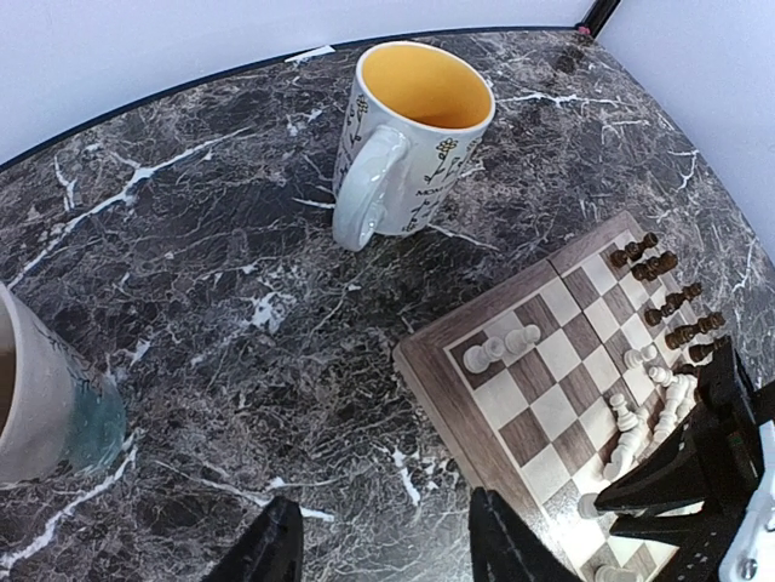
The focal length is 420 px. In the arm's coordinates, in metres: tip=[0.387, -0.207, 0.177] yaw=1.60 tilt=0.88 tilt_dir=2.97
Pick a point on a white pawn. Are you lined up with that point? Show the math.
White pawn: pixel (625, 417)
Where the gripper would land if lowered straight down: (325, 491)
Gap right in the picture ~ 0.209 m
Gap up in the picture ~ 0.035 m
Picture right, in the arm's axes = (cos(yaw), sin(yaw)) = (cos(1.60), sin(1.60)) = (-0.029, 1.000)
Picture up, in the arm's axes = (-sin(yaw), cos(yaw)) = (-1.000, -0.029)
Move = gap right * picture right + gap up * picture up = 0.209 * (-0.029, 1.000) + 0.035 * (-1.000, -0.029) = (-0.041, 0.208) m
New position = tip + move = (0.387, -0.207) + (-0.041, 0.208) = (0.346, 0.001) m
Length of the move = sqrt((-0.041)**2 + 0.208**2) = 0.212 m
Lined up (within 0.02 m)? 0.212 >= 0.02, so no
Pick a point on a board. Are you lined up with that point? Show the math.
Board: pixel (528, 431)
Where the gripper would land if lowered straight down: (325, 491)
Gap right in the picture ~ 0.130 m
Gap up in the picture ~ 0.033 m
Picture right, in the arm's axes = (cos(yaw), sin(yaw)) = (cos(1.60), sin(1.60)) = (-0.029, 1.000)
Picture up, in the arm's axes = (-sin(yaw), cos(yaw)) = (-1.000, -0.029)
Move = gap right * picture right + gap up * picture up = 0.130 * (-0.029, 1.000) + 0.033 * (-1.000, -0.029) = (-0.037, 0.129) m
New position = tip + move = (0.387, -0.207) + (-0.037, 0.129) = (0.350, -0.078) m
Length of the move = sqrt((-0.037)**2 + 0.129**2) = 0.134 m
Lined up (within 0.02 m)? 0.134 >= 0.02, so no
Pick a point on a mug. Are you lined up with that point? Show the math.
Mug: pixel (420, 109)
Where the gripper would land if lowered straight down: (325, 491)
Gap right in the picture ~ 0.049 m
Gap up in the picture ~ 0.244 m
Picture right, in the arm's axes = (cos(yaw), sin(yaw)) = (cos(1.60), sin(1.60)) = (-0.029, 1.000)
Picture up, in the arm's axes = (-sin(yaw), cos(yaw)) = (-1.000, -0.029)
Move = gap right * picture right + gap up * picture up = 0.049 * (-0.029, 1.000) + 0.244 * (-1.000, -0.029) = (-0.245, 0.042) m
New position = tip + move = (0.387, -0.207) + (-0.245, 0.042) = (0.142, -0.165) m
Length of the move = sqrt((-0.245)**2 + 0.042**2) = 0.249 m
Lined up (within 0.02 m)? 0.249 >= 0.02, so no
